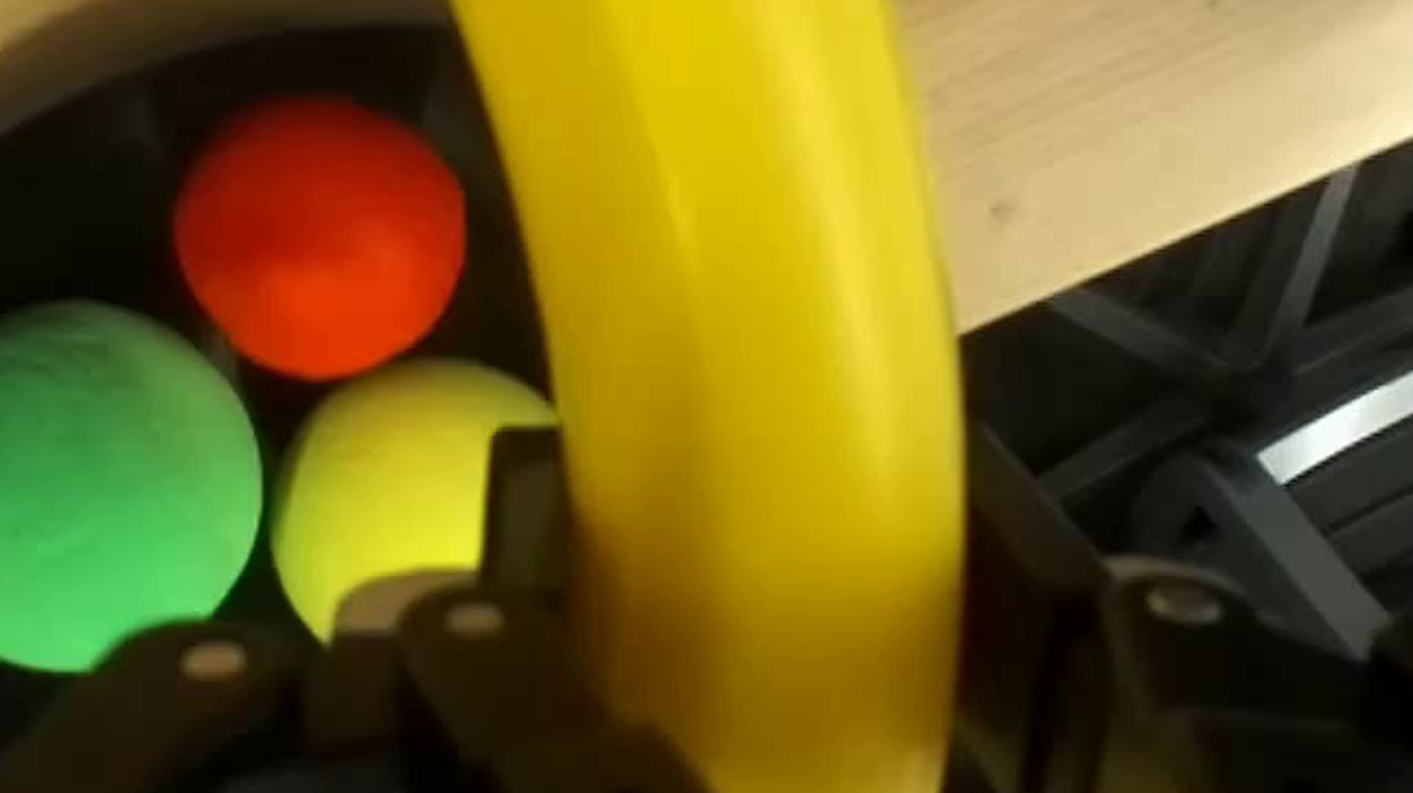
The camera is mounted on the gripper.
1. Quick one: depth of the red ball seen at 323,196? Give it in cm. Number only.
23.8
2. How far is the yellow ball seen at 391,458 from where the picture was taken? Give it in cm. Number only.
25.6
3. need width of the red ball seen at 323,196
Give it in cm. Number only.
4.3
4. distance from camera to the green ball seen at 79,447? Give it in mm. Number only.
243
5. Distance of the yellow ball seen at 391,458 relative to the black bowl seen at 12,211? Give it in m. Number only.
0.073
